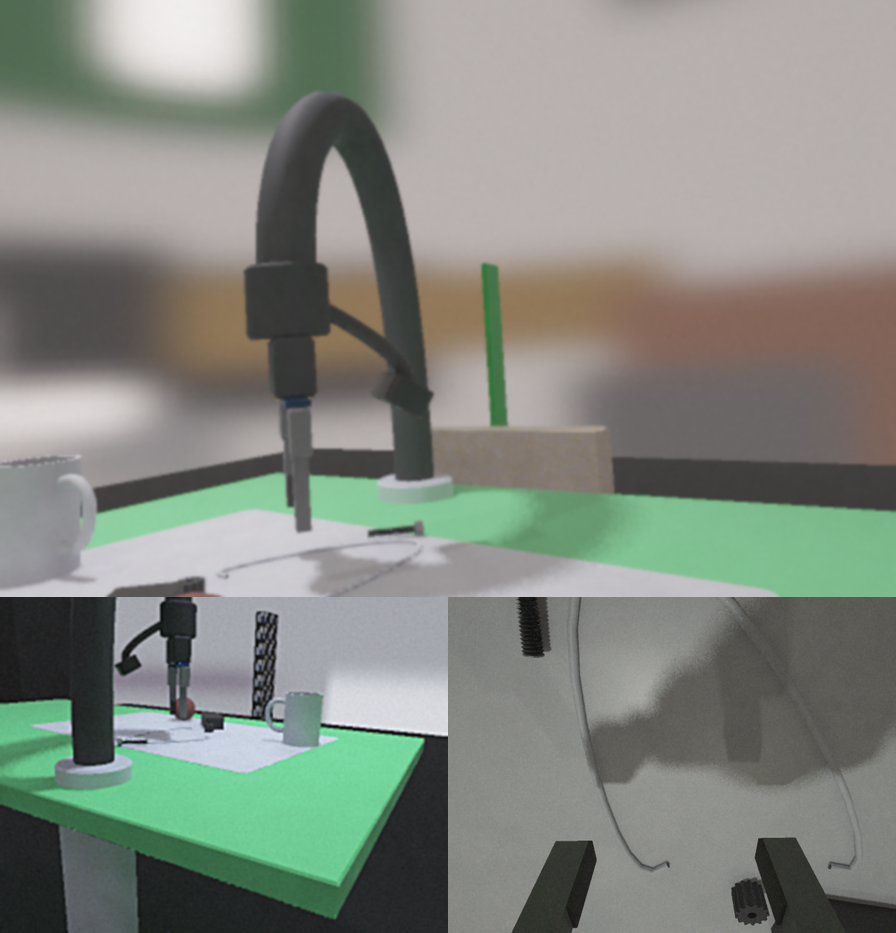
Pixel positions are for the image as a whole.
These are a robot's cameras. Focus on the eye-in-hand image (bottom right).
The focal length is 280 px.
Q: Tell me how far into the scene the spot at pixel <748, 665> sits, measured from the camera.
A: Roughly 11.0cm from the viewpoint.
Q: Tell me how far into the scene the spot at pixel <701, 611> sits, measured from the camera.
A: Roughly 10.2cm from the viewpoint.
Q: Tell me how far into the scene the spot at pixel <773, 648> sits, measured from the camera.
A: Roughly 10.7cm from the viewpoint.
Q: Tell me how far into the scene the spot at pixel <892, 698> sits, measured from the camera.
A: Roughly 11.4cm from the viewpoint.
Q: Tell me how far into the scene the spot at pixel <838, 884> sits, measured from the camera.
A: Roughly 17.0cm from the viewpoint.
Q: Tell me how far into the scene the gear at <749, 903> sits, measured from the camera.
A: Roughly 15.9cm from the viewpoint.
